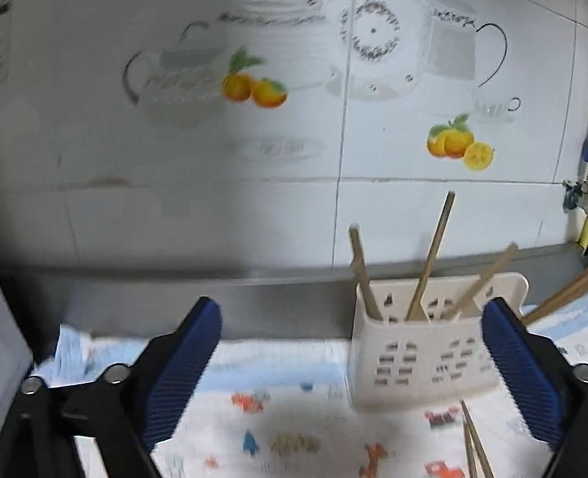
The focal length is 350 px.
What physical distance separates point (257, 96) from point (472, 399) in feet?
1.384

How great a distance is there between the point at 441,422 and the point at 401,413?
47 mm

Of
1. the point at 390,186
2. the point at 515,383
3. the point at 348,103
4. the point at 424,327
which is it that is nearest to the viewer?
the point at 515,383

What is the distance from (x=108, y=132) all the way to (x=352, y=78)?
0.268m

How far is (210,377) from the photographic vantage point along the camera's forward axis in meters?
0.394

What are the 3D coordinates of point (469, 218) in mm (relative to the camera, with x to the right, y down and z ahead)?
(230, -24, 415)

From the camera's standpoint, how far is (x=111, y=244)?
1.256 feet

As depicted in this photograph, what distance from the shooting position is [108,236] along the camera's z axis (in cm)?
37.8

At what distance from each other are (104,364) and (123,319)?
70 millimetres

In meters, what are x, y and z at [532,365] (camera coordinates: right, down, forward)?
(0.060, 0.035, 0.070)

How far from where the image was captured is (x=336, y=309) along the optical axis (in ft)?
1.370

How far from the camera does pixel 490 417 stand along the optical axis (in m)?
0.318

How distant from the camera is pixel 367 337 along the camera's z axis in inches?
11.72

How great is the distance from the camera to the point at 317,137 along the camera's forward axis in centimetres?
34.9

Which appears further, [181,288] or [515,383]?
[181,288]

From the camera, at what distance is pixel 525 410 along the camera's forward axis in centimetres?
7.0

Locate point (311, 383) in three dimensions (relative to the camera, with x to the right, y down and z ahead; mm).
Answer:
(17, 175, 394)

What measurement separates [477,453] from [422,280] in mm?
208

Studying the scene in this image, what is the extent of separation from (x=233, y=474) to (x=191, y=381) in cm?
26.8

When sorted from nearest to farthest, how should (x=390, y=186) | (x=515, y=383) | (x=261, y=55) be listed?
(x=515, y=383) → (x=261, y=55) → (x=390, y=186)

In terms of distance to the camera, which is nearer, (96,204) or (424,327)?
(424,327)

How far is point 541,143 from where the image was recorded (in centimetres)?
37.2

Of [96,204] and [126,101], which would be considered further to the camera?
[96,204]
